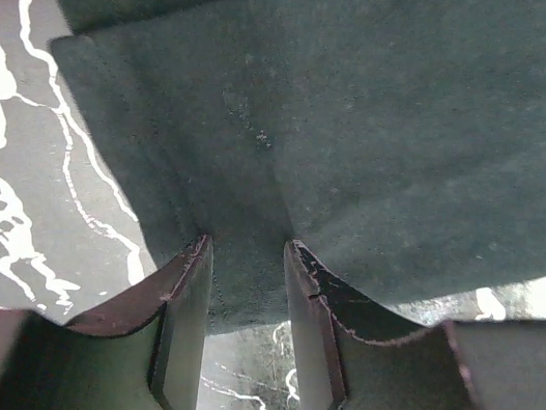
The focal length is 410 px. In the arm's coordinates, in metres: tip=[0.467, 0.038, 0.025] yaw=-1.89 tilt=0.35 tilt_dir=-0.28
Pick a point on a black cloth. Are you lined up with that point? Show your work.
Black cloth: at (379, 111)
Going straight down, the gripper lands at: (248, 234)
Offset right in the picture ≈ 0.042 m
Offset up in the picture ≈ 0.051 m
Picture right, in the arm's axes = (cos(yaw), sin(yaw)) = (cos(-1.89), sin(-1.89)) = (-0.314, -0.949)
Picture up, in the arm's axes = (-sin(yaw), cos(yaw)) = (0.949, -0.314)
Move = offset right × picture right + offset up × picture up = 0.042 × (-0.314, -0.949) + 0.051 × (0.949, -0.314) = (0.035, -0.056) m
Goal = tip + move = (0.467, 0.038) + (0.035, -0.056) = (0.502, -0.018) m
Distance to move = √(0.035² + (-0.056)²) = 0.066 m
Lined up (within 0.02 m)? 0.066 ≥ 0.02, so no
